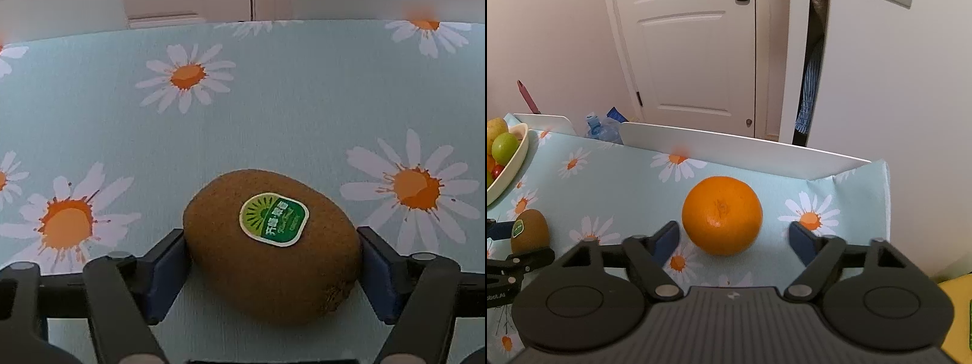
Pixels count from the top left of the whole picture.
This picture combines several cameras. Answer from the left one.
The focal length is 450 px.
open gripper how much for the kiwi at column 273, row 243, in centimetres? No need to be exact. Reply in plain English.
Just about 6 centimetres.
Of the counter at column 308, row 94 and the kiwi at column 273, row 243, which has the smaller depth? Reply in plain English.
The kiwi, by the look of it.
